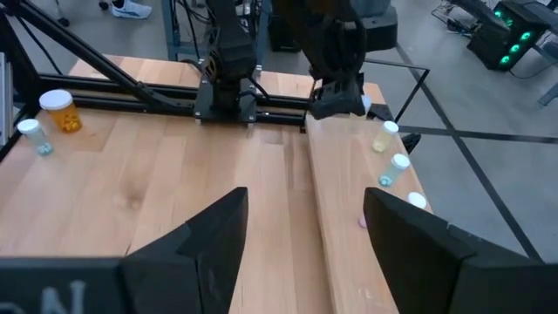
(1) If I'm looking through this camera, how far away is the paler shelf near column 343, row 192? (in centimetres) Round it. Format: JSON
Solution: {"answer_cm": 47}
(2) If I'm looking through this camera, how far away is the wooden bench near column 157, row 182? (in centimetres) Round it. Format: JSON
Solution: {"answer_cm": 47}
(3) If I'm looking through this camera, how far away is the spot at column 418, row 171? (in centimetres) Round it. Format: JSON
Solution: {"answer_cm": 175}
(4) If I'm looking through this camera, how far away is the orange bottle near column 59, row 110? (in centimetres) Round it. Format: JSON
Solution: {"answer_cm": 47}
